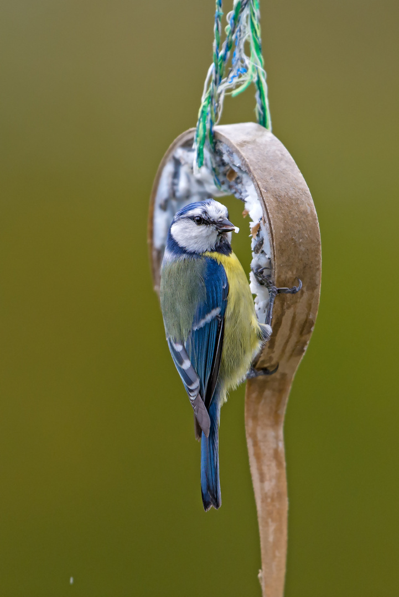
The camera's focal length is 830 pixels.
In this picture, how far from the camera is the blue tit bird at pixel (208, 323), in inches?
It's about 11.5 inches away.
In this picture, how far from the camera is the spot at (312, 263), in inches?
It's about 10.8 inches away.
In this picture, how far from the camera is the spot at (261, 265), in inches?
It's about 11.4 inches away.
In this picture, how far from the camera is the spot at (284, 299), in inches?
It's about 10.8 inches away.
In this picture, how far from the camera is the spot at (192, 381), in inches?
It's about 11.4 inches away.
Roughly how far is the blue tit bird at pixel (208, 323) from the spot at (312, 263) in the actual scene, in inches?
They're about 1.7 inches apart.
